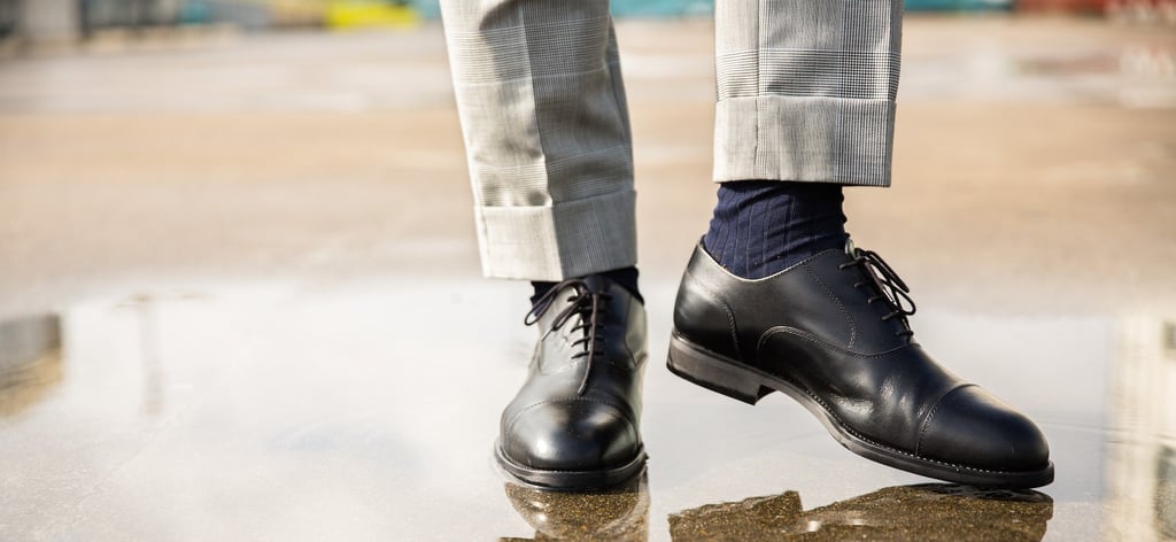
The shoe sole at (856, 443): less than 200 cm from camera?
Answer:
yes
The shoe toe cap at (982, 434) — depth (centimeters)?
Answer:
Roughly 116.9 cm.
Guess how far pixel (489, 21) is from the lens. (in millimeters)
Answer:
About 1265 mm from the camera.
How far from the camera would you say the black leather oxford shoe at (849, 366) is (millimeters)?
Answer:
The camera is 1224 mm from the black leather oxford shoe at (849, 366).
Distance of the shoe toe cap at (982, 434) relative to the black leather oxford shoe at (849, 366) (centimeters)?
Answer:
Close to 10.4 cm.
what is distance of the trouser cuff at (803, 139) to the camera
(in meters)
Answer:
Roughly 1.216 m.
